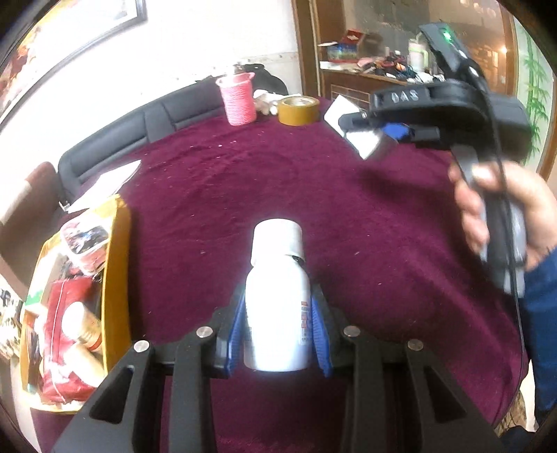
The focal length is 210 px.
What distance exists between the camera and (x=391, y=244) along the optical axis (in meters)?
0.206

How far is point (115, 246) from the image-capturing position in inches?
8.14

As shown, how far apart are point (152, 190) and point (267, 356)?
376 mm

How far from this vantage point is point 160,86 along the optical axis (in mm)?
1145

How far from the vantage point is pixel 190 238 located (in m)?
0.246

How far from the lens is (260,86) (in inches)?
51.79

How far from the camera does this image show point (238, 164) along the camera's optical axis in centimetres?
35.8

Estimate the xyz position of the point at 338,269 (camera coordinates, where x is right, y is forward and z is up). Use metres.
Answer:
(0.057, 0.195, -0.033)

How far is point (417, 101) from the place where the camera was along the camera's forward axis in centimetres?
10.2

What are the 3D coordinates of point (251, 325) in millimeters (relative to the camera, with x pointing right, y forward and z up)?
(-12, 91, -41)

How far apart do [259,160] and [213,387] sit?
33.8cm

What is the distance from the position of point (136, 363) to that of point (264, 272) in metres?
0.072

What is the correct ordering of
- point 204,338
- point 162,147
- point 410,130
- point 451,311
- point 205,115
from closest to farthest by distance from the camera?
point 204,338 → point 451,311 → point 410,130 → point 162,147 → point 205,115

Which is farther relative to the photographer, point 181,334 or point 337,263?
point 337,263

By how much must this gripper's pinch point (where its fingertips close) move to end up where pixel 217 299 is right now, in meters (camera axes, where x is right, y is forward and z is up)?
(-0.056, 0.056, -0.025)

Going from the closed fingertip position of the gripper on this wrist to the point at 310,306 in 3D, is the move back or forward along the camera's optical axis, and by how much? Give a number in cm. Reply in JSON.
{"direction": "back", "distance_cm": 3.1}

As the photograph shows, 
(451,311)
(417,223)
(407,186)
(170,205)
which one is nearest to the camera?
(451,311)

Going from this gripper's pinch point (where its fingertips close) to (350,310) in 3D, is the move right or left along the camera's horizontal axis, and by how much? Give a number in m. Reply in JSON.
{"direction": "right", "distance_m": 0.061}

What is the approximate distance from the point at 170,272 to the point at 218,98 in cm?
147.6

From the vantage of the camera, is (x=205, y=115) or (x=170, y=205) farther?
(x=205, y=115)

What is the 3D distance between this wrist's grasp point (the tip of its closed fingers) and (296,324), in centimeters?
4.2

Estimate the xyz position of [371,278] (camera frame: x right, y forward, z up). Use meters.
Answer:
(0.087, 0.183, -0.041)

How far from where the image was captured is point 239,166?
1.159 feet

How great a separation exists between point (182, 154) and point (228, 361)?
1.591ft

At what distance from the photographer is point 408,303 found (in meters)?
0.159

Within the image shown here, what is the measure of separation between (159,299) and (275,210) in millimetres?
170

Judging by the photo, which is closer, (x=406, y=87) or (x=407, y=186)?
(x=406, y=87)
